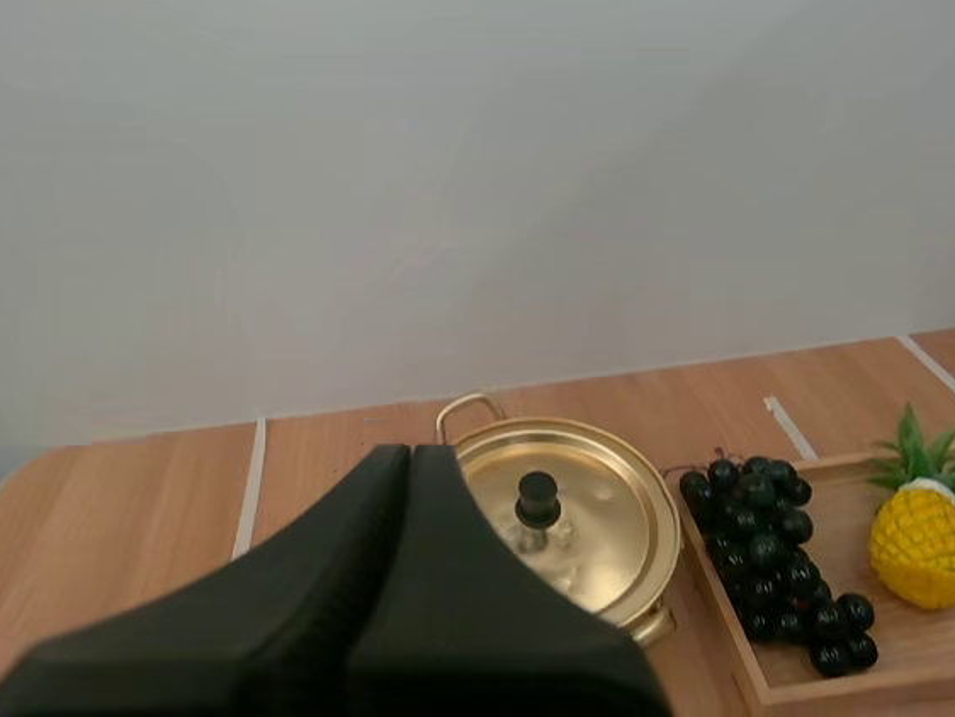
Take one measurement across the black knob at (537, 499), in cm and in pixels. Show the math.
Real span ≈ 3.4 cm
Edge pixels: (537, 471), (537, 527)
Span in the image = 527 − 471 = 56 px
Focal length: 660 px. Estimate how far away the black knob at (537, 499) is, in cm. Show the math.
Distance from the camera = focal length × real span ÷ span in the image = 660 × 3.4 ÷ 56 = 40.1 cm
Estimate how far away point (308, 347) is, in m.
0.561
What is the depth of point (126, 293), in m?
0.508
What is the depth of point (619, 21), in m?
0.435
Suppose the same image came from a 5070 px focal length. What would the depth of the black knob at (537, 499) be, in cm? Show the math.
Distance from the camera = focal length × real span ÷ span in the image = 5070 × 3.4 ÷ 56 = 307.8 cm
